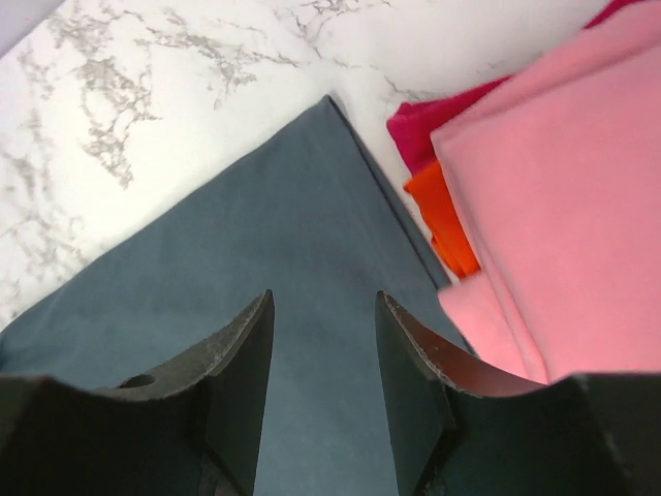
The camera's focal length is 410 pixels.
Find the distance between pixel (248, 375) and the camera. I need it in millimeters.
100mm

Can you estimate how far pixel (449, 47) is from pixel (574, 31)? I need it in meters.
0.058m

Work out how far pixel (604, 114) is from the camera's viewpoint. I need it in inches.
5.4in

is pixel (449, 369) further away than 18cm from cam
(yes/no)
no

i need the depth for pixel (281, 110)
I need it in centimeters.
24.1cm

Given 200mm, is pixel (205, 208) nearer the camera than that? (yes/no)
no

